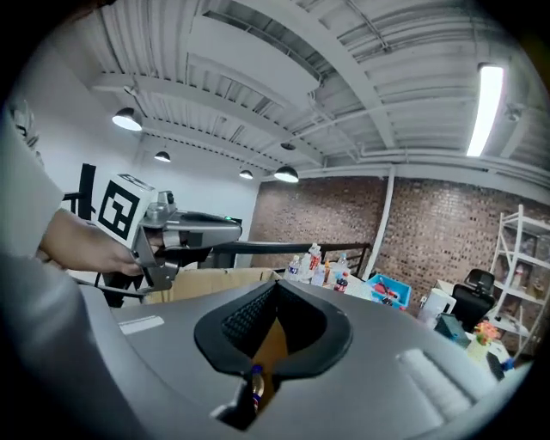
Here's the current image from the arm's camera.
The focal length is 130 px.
Check which of pixel x=351, y=170 and pixel x=265, y=195 is farther from the camera.
Pixel x=265, y=195
Determine the distance from pixel x=344, y=167 to pixel x=265, y=195.
Approximately 3.66 m
Guess how far pixel x=364, y=128 is from the lens.
Approximately 1.74 m
